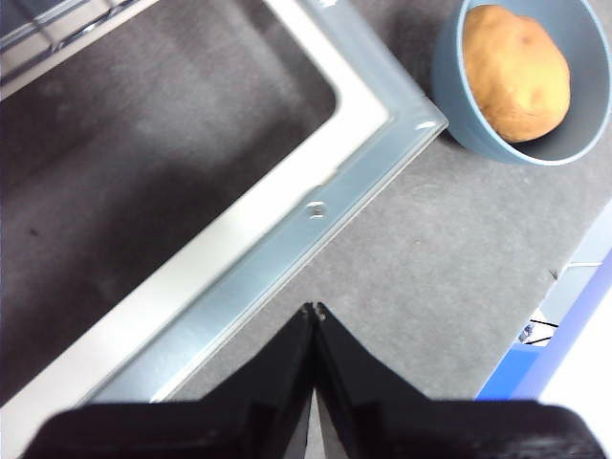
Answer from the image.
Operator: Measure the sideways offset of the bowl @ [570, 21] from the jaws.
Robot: Right 16.4 cm
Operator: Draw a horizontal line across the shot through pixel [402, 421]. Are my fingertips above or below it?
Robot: Above
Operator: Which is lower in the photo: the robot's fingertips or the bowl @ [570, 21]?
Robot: The robot's fingertips
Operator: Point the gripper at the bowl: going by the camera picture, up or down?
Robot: Up
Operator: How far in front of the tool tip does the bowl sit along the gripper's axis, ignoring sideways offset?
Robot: 20.3 cm
